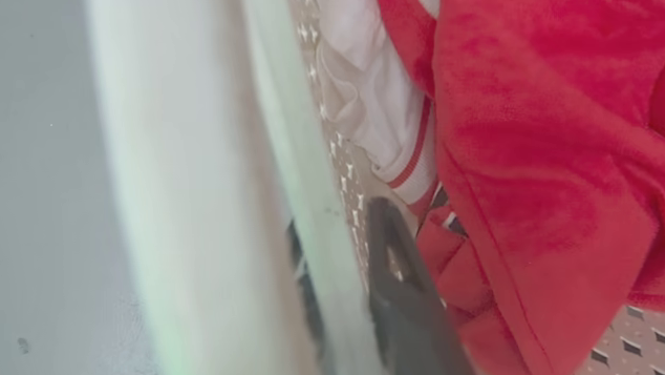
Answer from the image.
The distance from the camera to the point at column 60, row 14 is 40.8 cm.
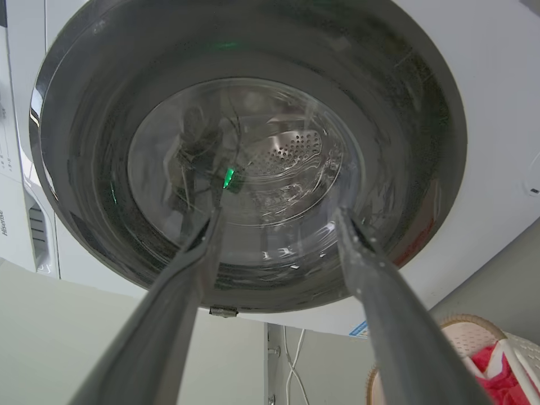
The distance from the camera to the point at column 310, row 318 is 55.4 cm.
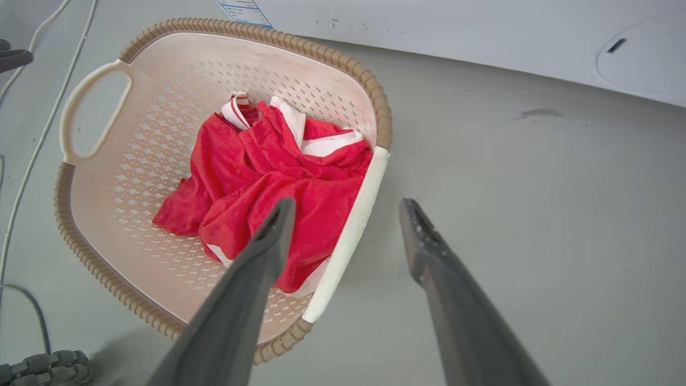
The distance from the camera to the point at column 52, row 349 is 41.1 cm.
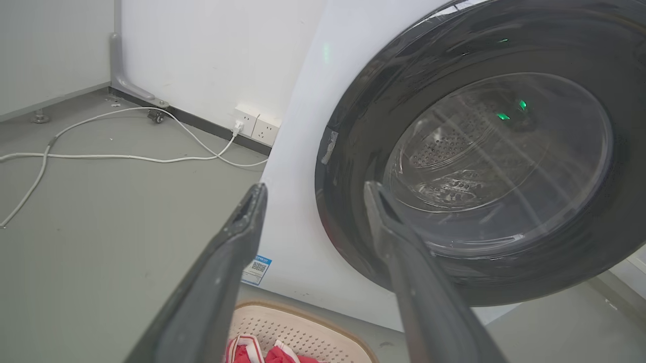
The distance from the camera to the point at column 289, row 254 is 49.8 cm.
